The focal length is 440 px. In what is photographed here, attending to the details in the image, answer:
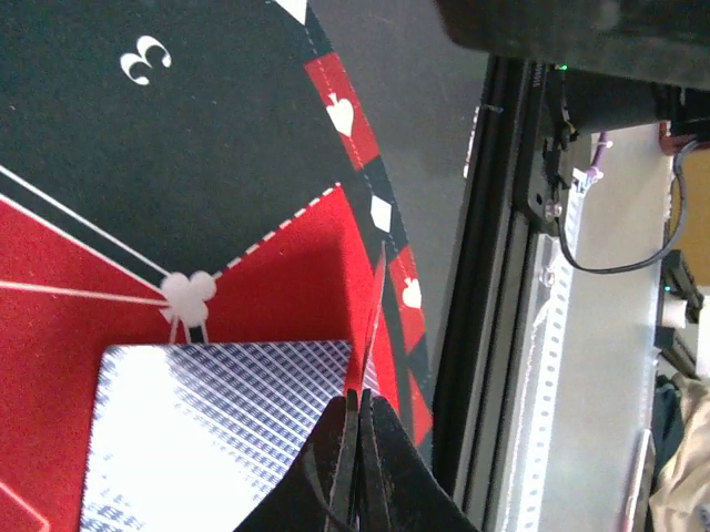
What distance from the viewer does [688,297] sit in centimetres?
74.2

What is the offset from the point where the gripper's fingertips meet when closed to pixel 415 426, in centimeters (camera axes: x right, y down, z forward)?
(2.7, 4.1, 10.8)

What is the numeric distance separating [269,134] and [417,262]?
0.094 meters

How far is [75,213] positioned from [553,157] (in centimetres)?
28.2

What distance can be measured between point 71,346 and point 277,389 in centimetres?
6.1

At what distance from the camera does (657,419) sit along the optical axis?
2.564 ft

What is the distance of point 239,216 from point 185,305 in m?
0.031

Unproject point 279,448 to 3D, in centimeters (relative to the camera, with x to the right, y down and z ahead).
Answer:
(-2.6, 5.9, 14.3)

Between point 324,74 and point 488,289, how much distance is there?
0.511 ft

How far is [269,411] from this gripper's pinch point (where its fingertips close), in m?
0.054

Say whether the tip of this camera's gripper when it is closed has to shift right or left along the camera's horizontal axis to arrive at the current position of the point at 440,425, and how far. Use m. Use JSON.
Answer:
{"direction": "right", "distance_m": 0.047}

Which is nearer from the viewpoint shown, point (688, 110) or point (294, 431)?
point (294, 431)

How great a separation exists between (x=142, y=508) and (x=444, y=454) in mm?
171

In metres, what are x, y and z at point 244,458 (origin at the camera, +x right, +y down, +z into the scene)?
(-0.035, 0.058, 0.134)

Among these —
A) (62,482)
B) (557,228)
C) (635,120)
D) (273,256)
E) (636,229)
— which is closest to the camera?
(62,482)

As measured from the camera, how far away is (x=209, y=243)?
12.7cm

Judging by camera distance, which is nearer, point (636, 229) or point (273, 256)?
point (273, 256)

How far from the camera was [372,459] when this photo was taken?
0.065 meters

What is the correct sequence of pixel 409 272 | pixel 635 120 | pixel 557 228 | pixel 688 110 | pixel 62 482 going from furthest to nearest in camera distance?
1. pixel 557 228
2. pixel 635 120
3. pixel 688 110
4. pixel 409 272
5. pixel 62 482

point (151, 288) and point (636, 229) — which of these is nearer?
point (151, 288)

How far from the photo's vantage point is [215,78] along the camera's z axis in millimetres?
127

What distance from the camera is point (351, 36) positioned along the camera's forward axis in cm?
16.8

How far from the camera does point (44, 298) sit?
0.322 feet

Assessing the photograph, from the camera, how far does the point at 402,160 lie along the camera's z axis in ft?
0.634

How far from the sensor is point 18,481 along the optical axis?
9.6 cm

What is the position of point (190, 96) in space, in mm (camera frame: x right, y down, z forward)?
(-47, -48, 122)

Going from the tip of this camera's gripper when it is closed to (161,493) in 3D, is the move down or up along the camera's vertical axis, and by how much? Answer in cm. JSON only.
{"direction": "down", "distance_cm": 2.8}
